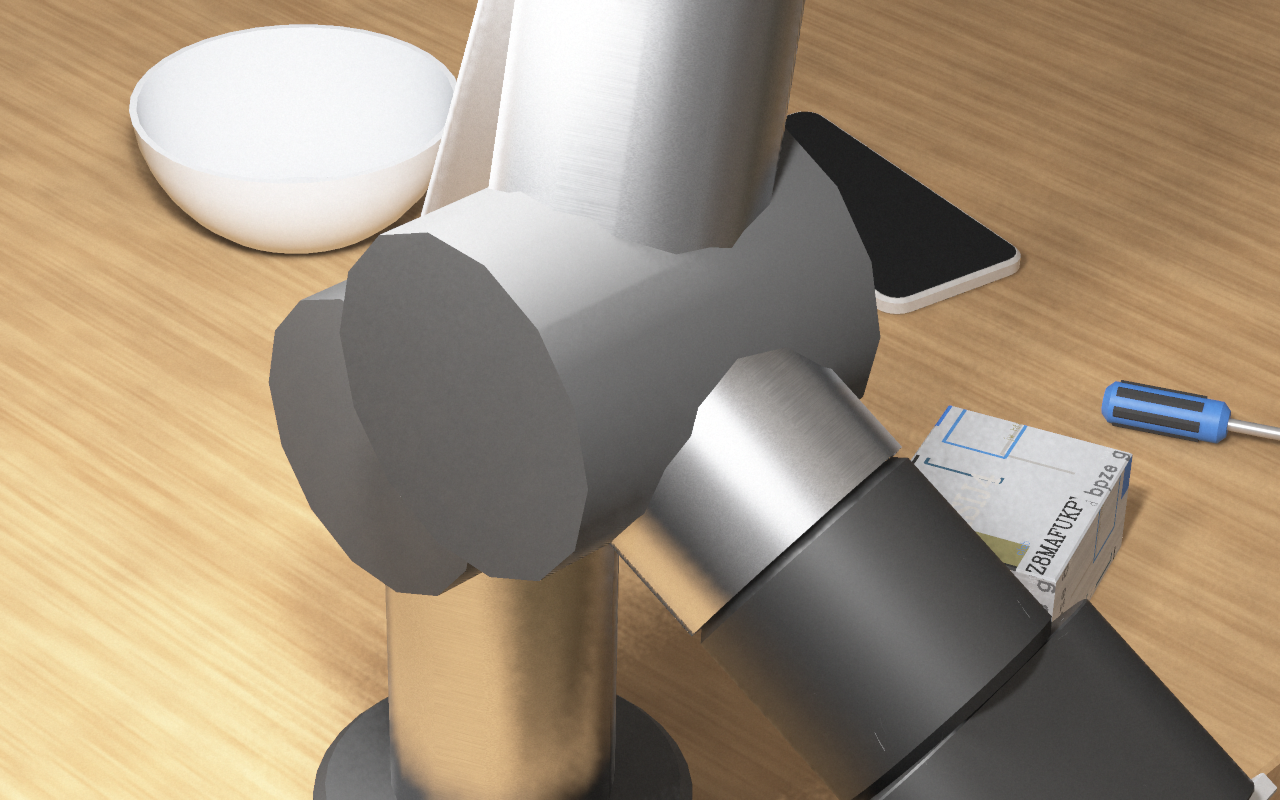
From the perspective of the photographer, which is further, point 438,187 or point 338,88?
point 338,88

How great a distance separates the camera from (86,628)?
3.804 ft

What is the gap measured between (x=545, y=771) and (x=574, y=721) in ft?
0.061

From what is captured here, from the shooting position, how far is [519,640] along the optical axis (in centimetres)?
96.7

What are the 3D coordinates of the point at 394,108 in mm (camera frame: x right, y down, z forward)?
(-107, -127, 1419)

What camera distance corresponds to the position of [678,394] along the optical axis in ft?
2.560

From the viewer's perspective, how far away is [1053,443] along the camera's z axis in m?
1.191

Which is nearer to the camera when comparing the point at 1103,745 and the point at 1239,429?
the point at 1103,745

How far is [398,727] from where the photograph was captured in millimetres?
1011

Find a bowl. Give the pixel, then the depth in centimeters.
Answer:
[294,132], 143.0 centimeters

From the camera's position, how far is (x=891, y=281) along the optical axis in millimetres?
1349

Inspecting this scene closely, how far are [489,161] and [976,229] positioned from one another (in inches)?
21.93

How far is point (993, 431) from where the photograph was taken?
119.7 centimetres

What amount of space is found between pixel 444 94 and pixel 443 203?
512mm

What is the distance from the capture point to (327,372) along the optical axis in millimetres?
930

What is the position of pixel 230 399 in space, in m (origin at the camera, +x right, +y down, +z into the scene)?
(-0.161, 0.000, 1.282)

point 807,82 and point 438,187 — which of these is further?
point 807,82

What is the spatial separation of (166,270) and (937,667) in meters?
0.650
